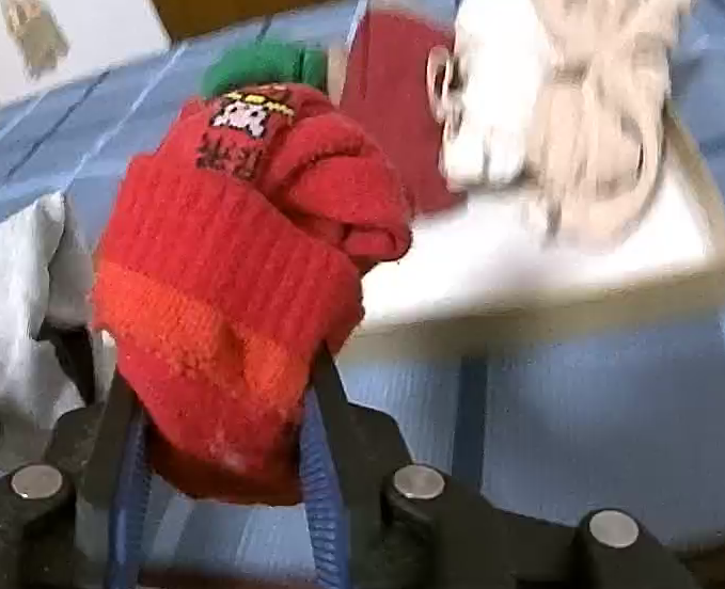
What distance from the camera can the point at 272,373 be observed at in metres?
0.100

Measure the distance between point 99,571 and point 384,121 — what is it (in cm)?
27.3

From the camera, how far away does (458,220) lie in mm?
319

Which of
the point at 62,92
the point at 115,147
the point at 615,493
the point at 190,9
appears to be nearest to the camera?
the point at 615,493

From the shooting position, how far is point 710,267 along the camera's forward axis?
0.216 metres

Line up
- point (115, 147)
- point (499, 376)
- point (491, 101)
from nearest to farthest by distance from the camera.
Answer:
point (499, 376)
point (491, 101)
point (115, 147)

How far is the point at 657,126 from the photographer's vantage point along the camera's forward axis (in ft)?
0.864

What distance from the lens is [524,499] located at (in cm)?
20.5

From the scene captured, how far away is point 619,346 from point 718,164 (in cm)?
12.6

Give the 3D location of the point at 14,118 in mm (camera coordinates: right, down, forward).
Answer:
(-408, -202, 678)

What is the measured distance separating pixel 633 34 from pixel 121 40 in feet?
4.183

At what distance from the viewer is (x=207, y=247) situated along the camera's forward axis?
3.85 inches

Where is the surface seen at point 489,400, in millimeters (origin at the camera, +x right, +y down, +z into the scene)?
(48, 40, 239)

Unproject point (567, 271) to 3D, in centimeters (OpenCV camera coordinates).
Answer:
(8.9, -0.7, 27.5)

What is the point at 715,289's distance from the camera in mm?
223

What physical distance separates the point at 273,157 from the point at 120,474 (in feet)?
0.188

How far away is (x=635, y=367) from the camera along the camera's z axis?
0.751 ft

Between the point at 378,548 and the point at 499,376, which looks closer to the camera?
the point at 378,548

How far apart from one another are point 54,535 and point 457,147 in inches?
10.06

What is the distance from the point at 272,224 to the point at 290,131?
0.019m

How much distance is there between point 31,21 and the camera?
1174mm

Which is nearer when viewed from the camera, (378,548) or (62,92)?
(378,548)

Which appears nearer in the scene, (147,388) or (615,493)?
(147,388)
